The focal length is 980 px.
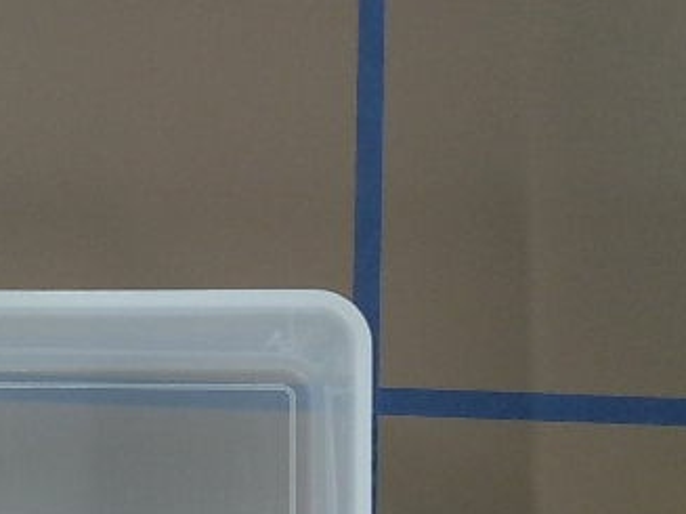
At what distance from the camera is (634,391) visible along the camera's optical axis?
1.199 feet

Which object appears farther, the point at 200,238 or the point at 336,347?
the point at 200,238

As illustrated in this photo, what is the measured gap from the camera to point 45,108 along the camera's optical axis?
0.371 meters

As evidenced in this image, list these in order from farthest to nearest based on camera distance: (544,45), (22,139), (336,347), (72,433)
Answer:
1. (544,45)
2. (22,139)
3. (72,433)
4. (336,347)

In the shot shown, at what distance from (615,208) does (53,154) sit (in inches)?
8.33

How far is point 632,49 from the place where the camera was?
39.5 centimetres

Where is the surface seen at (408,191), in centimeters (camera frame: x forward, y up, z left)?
(37.5, 2.4, -2.4)

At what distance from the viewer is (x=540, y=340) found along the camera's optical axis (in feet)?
1.203

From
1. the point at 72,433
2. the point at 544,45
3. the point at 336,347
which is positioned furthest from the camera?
the point at 544,45

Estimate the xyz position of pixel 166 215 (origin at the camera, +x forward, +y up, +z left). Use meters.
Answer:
(0.366, 0.016, 0.066)

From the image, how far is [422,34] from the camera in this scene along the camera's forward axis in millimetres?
390

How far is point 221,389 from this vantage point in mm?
352

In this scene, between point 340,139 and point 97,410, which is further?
point 340,139

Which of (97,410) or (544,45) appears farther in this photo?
(544,45)

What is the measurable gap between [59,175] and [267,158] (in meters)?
0.079

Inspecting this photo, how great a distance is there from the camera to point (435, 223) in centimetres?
37.3

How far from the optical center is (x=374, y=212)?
0.372 meters

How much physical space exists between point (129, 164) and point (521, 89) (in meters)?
0.151

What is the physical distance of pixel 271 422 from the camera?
35.1cm

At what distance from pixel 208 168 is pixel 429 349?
107 millimetres

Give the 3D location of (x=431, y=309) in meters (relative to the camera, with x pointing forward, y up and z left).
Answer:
(0.366, -0.020, -0.032)

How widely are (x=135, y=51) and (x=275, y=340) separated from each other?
0.144m

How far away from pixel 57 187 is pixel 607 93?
0.210 meters
